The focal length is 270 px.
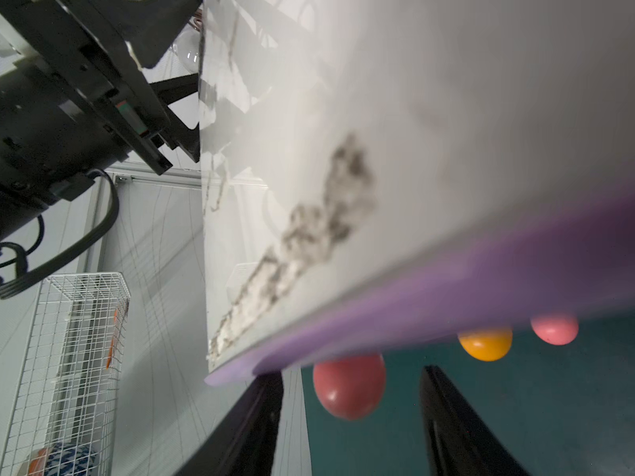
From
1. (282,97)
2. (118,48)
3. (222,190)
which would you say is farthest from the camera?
(118,48)

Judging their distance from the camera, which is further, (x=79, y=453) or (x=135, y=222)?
(x=135, y=222)

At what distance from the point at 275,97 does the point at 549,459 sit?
28.8 centimetres

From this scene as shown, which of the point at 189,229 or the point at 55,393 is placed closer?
the point at 55,393

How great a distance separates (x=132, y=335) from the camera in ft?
1.866

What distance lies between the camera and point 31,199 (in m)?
0.171

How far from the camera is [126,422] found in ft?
1.688

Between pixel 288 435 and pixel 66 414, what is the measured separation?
0.384m

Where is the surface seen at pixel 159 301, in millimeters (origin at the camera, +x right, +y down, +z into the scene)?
(-339, 128, 608)

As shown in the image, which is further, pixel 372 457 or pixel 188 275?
pixel 188 275

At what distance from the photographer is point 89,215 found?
1.995 feet

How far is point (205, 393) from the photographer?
0.567m

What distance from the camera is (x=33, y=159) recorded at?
0.521 ft

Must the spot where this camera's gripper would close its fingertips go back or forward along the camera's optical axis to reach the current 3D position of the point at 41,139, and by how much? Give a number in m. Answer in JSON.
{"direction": "forward", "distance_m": 0.061}

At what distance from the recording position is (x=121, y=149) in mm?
190

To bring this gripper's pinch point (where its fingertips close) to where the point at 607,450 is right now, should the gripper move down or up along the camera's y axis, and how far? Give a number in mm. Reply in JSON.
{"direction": "down", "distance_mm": 80}

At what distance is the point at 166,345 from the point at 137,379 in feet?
0.224

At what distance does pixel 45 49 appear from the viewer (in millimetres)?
141

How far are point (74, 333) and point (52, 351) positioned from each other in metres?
0.034

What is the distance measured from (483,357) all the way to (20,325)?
0.707 meters

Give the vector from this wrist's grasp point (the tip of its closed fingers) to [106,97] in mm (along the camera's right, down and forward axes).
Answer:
(-127, -124, 64)

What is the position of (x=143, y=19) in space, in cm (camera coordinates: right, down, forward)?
(-8.5, -10.1, 13.7)

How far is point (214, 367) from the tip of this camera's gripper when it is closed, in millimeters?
45

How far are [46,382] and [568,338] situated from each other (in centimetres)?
69.8

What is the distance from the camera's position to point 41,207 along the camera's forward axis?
0.585 feet

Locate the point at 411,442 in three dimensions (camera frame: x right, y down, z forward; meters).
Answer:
(0.110, 0.221, 0.303)

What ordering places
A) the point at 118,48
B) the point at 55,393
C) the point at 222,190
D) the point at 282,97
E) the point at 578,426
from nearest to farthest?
the point at 282,97 < the point at 222,190 < the point at 118,48 < the point at 578,426 < the point at 55,393
